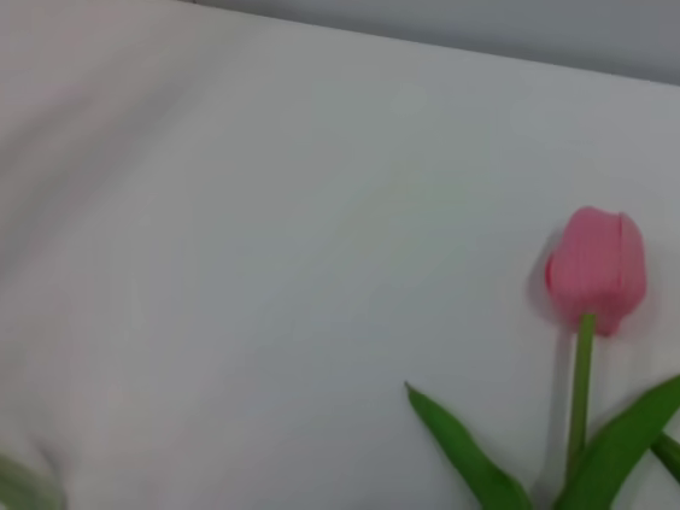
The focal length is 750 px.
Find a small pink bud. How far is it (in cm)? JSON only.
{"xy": [596, 268], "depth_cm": 29.3}
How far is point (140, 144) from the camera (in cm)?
41.6
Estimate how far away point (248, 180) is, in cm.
38.9
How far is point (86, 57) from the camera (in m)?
0.471
